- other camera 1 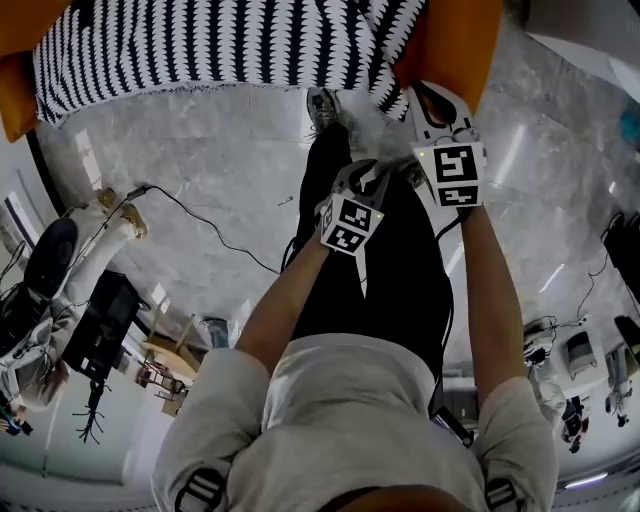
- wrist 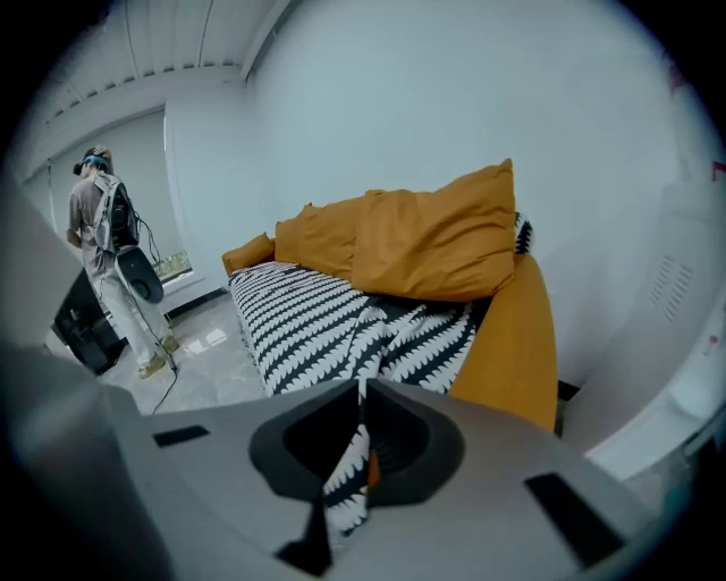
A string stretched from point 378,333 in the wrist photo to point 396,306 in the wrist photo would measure 16.6 cm.
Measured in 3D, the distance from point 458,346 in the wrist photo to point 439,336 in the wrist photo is 4.8 cm.
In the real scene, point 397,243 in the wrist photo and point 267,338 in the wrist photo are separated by 45.5 cm, point to point.
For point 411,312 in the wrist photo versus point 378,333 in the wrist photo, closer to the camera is point 378,333 in the wrist photo.
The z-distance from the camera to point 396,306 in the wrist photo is 49.7 cm.
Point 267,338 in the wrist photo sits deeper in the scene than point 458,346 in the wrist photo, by 12.1 cm.
